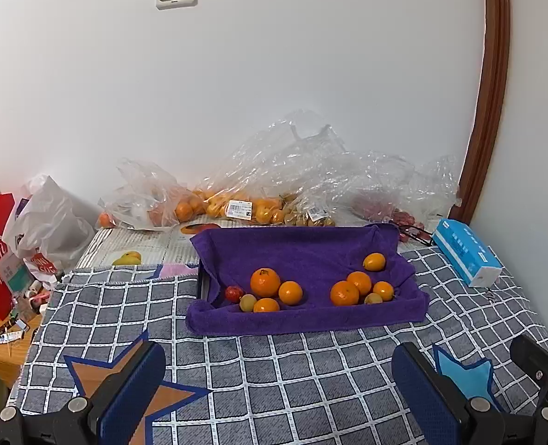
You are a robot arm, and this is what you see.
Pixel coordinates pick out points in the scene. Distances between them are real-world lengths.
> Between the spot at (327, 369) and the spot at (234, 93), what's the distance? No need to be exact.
Roughly 55 cm
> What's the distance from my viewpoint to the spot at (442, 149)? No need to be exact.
Roughly 68 cm
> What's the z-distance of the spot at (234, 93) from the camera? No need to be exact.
Roughly 57 cm
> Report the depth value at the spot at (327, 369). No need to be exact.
Roughly 31 cm
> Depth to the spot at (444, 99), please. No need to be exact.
Roughly 60 cm
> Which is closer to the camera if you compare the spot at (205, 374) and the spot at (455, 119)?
The spot at (205, 374)
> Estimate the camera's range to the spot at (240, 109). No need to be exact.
Roughly 59 cm
